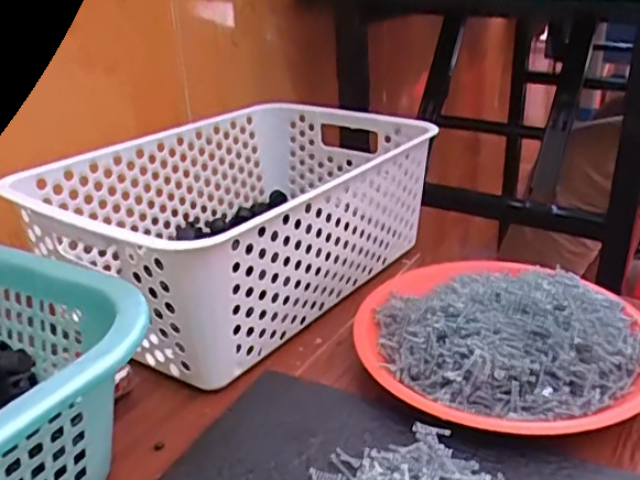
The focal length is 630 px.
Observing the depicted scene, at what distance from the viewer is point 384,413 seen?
1.212 ft

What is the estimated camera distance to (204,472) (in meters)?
0.331

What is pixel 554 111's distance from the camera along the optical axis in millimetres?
704

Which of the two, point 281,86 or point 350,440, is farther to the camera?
point 281,86

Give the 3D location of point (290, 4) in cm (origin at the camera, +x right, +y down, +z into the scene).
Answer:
(-3.5, -27.5, 74.3)

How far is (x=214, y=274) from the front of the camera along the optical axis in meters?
0.369

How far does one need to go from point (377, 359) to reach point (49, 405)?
0.647ft

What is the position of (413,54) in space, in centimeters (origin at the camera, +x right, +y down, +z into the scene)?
(13.6, -27.0, 91.3)

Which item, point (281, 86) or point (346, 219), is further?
point (281, 86)

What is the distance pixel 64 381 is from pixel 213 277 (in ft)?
0.379

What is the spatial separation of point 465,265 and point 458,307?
96 millimetres

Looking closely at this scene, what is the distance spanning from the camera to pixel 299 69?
811 mm

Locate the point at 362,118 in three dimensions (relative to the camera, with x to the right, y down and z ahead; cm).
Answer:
(4.0, -11.3, 58.6)

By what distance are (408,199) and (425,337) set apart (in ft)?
0.573

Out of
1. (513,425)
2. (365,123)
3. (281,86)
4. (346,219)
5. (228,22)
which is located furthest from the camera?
(281,86)

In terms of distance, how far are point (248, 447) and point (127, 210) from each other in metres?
0.260

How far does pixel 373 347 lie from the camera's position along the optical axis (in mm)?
413

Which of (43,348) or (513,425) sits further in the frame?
(43,348)

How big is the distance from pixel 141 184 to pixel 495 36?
86.9cm

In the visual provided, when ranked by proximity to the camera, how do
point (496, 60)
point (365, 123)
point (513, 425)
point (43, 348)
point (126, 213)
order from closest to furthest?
1. point (513, 425)
2. point (43, 348)
3. point (126, 213)
4. point (365, 123)
5. point (496, 60)

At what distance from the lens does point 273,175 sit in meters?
0.655

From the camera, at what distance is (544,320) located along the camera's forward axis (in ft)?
1.237

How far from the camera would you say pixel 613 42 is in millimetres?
1090
